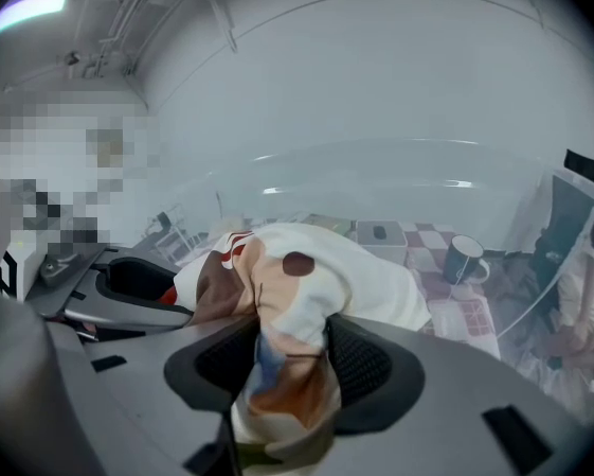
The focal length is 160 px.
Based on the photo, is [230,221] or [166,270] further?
[230,221]

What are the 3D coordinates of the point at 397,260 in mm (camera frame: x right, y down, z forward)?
(239, 53, 345)

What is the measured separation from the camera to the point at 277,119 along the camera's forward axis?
0.555 metres

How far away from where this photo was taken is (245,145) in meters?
0.651

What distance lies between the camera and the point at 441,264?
0.327 metres

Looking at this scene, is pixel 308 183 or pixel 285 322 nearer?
pixel 285 322

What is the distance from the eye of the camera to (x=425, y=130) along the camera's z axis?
15.64 inches

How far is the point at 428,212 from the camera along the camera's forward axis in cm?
49.2

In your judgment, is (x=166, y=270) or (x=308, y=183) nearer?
(x=166, y=270)

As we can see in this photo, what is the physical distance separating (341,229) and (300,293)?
1.487ft

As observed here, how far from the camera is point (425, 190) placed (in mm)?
473

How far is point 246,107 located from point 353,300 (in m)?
0.813

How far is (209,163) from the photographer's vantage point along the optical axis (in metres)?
0.760

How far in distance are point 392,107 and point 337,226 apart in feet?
1.507

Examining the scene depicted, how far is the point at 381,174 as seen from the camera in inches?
20.42

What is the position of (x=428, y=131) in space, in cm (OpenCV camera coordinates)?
(44.4, -35.5, 39.4)

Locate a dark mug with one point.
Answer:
(465, 261)

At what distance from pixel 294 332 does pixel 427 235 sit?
1.749ft
